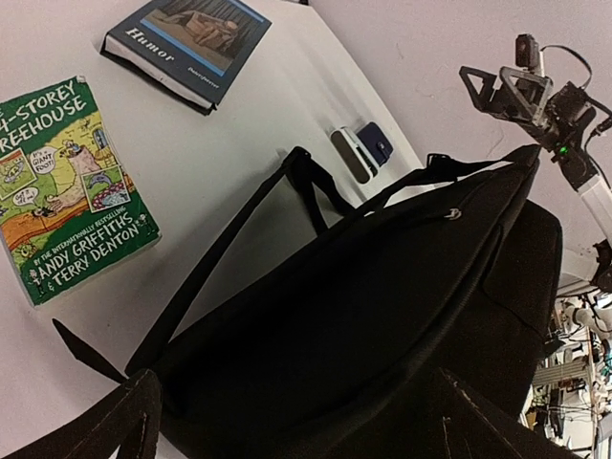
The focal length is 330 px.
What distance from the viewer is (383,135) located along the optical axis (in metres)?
0.649

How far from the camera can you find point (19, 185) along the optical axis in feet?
0.678

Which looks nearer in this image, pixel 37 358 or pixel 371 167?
pixel 37 358

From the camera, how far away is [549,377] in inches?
84.89

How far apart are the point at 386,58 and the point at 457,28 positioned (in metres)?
0.204

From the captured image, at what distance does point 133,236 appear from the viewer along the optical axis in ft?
0.851

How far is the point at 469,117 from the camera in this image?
0.682 meters

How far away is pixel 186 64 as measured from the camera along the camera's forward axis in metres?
0.368

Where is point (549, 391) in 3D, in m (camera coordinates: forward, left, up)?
(2.273, -2.512, -1.677)

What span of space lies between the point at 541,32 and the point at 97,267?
882 millimetres

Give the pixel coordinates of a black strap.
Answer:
(211,256)

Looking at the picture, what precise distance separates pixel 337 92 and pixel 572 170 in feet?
1.564

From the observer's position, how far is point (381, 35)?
0.729 meters

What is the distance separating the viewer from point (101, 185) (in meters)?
0.255

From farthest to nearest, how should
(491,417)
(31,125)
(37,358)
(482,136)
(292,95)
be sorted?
(482,136), (292,95), (31,125), (37,358), (491,417)

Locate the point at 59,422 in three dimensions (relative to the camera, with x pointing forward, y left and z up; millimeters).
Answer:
(180, 193, -161)

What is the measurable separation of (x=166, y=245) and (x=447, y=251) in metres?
0.252

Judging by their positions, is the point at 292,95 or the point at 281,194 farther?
the point at 292,95
